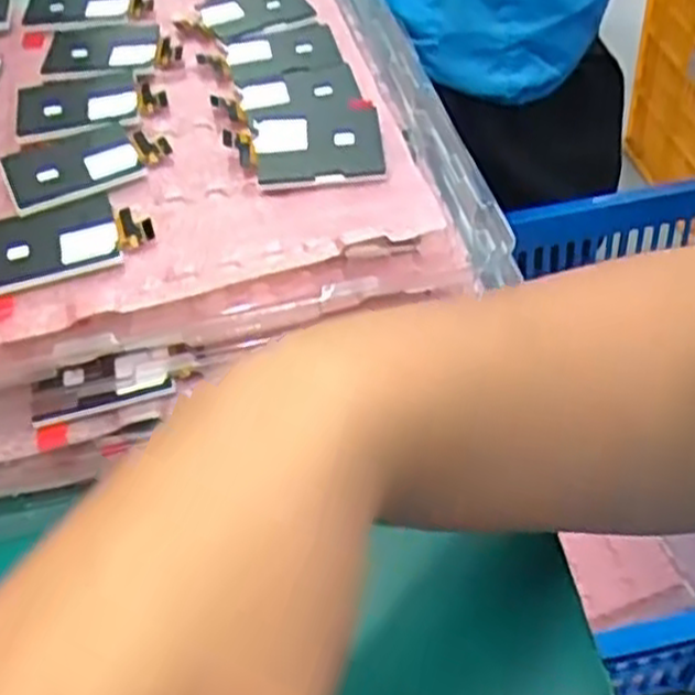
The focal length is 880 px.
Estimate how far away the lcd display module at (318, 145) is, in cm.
32.4
